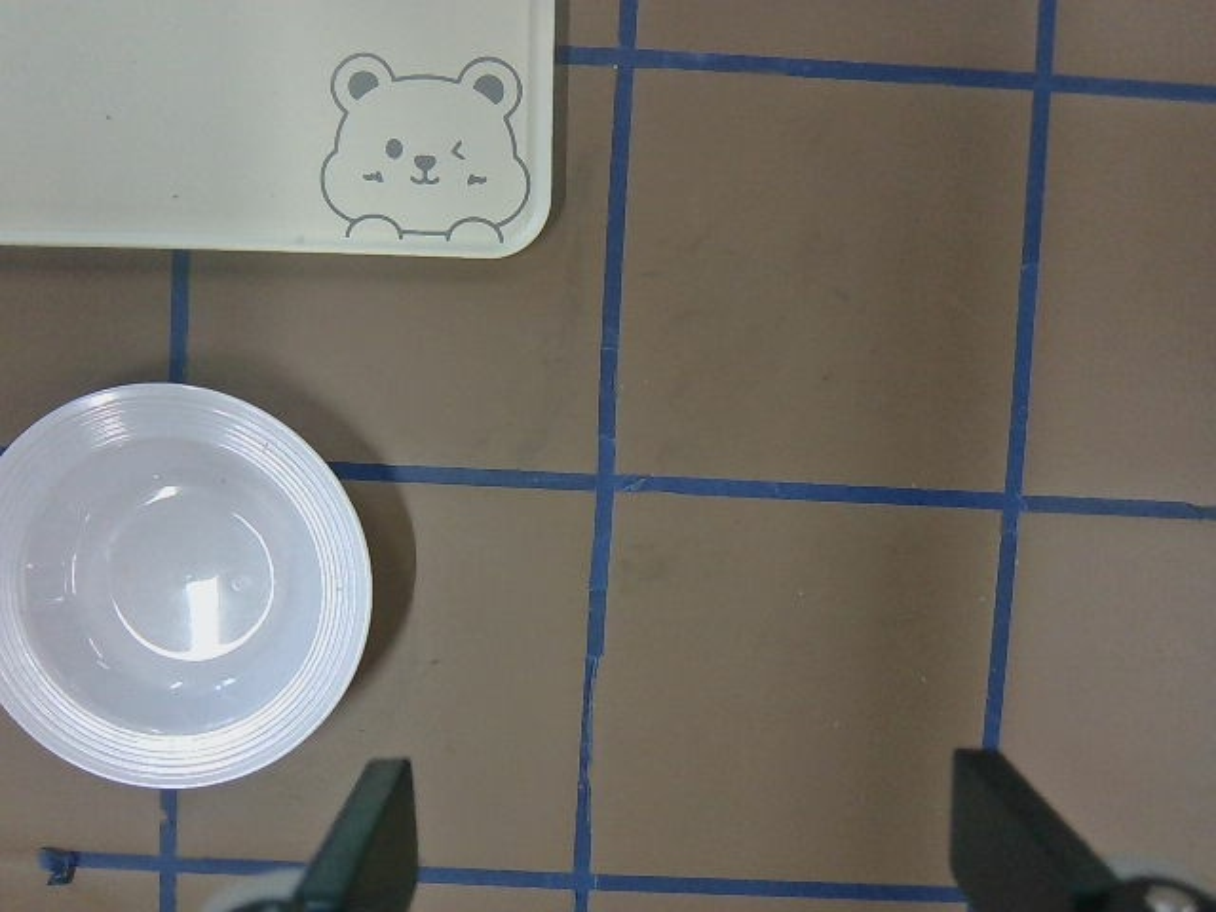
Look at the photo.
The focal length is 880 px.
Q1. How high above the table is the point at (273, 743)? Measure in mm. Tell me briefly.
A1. It's 26mm up.

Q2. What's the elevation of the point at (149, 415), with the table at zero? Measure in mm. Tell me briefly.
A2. Its height is 29mm.

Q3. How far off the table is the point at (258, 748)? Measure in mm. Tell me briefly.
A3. It's 26mm up.

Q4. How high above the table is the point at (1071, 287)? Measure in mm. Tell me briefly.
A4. Its height is 0mm.

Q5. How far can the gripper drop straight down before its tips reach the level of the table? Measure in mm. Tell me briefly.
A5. The drop is 354mm.

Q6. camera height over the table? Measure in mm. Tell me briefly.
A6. It's 509mm up.

